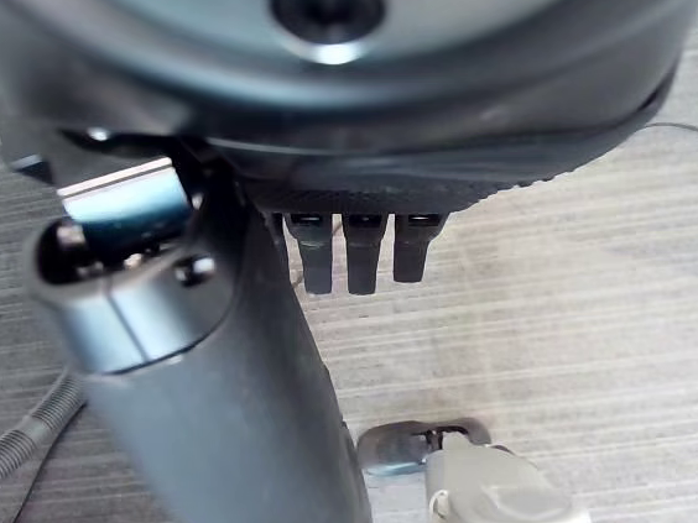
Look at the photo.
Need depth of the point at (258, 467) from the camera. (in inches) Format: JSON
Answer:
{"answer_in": 2.7}
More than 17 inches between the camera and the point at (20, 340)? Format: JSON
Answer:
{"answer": true}
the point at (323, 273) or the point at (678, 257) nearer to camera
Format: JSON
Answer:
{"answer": "point at (323, 273)"}
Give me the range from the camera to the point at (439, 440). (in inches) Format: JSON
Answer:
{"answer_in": 21.3}
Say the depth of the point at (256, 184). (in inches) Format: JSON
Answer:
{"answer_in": 2.8}
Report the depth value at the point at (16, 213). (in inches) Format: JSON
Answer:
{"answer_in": 29.1}
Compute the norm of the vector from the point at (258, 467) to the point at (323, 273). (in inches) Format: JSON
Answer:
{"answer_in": 3.9}
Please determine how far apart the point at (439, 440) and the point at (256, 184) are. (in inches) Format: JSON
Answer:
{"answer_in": 22.2}
